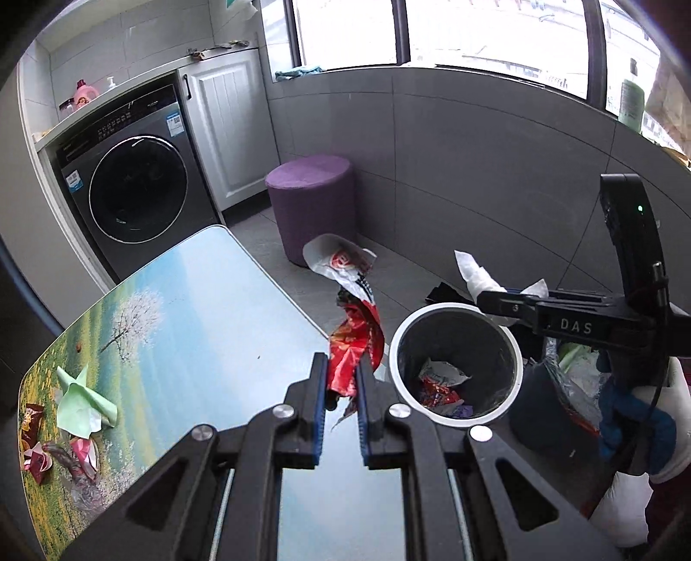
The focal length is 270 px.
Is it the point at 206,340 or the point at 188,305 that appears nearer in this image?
the point at 206,340

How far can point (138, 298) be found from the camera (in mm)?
297

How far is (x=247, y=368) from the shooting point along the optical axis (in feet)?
0.714

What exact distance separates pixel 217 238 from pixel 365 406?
1.211ft

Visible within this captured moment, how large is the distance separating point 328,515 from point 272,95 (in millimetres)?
1413

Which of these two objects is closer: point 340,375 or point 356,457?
point 340,375

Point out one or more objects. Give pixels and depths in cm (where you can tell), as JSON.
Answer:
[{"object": "washing machine", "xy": [130, 190], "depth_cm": 78.7}, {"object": "tissue", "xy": [475, 272], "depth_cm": 23.5}, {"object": "round trash bin", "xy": [458, 319], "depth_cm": 49.9}, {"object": "white cabinet", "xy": [229, 125], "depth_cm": 98.9}, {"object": "green paper", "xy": [80, 404]}, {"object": "purple stool", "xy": [313, 201], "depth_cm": 79.2}]

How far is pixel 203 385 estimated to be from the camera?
8.14 inches

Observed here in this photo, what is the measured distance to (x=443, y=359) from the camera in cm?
56.8

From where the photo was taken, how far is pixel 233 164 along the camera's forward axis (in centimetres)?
112.6

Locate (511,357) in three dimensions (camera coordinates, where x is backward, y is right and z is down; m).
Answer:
(-0.405, 0.310, 0.122)

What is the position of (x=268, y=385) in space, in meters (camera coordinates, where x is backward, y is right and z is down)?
(-0.205, -0.061, 0.078)

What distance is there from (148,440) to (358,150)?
96.4 centimetres

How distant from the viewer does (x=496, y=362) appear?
1.477ft

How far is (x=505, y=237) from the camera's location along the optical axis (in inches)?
24.27

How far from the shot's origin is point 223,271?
312 millimetres

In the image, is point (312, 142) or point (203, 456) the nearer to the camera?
point (203, 456)

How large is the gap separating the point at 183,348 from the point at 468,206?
73.2 centimetres
